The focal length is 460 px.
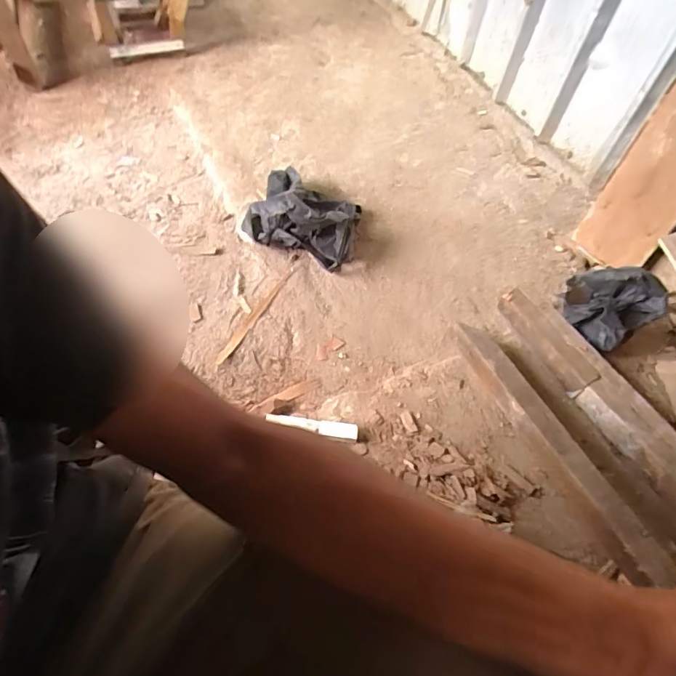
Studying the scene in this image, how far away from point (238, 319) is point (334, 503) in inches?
31.06

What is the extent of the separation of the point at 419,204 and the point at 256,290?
21.41 inches

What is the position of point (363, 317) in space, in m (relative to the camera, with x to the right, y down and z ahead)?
(0.058, -0.048, 1.060)

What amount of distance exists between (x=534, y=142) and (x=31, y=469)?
5.448 ft

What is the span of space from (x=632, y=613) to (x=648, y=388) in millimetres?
863

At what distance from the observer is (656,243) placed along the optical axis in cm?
106.5

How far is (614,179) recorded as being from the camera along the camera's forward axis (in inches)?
43.87

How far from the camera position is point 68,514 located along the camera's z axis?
14.52 inches

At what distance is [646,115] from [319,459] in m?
1.325

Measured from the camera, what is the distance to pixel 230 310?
104.9 cm

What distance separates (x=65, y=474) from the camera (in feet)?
1.246

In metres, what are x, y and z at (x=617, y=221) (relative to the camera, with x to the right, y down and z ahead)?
(0.680, -0.284, 1.119)

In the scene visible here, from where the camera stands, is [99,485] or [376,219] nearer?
[99,485]

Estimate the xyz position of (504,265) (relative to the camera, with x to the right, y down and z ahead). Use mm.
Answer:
(433, -188, 1194)

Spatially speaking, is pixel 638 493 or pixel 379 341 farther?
pixel 379 341

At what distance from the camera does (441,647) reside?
27.5 cm

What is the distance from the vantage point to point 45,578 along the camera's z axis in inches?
13.40

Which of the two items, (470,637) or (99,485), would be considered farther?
(99,485)

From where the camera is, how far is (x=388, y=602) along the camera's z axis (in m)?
0.281

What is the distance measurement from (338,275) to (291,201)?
0.205 meters

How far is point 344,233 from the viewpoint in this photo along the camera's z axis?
1086 mm

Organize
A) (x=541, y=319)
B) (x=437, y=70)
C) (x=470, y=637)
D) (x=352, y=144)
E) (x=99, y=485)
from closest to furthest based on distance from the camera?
1. (x=470, y=637)
2. (x=99, y=485)
3. (x=541, y=319)
4. (x=352, y=144)
5. (x=437, y=70)

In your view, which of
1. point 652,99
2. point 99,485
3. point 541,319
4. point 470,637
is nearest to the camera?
point 470,637
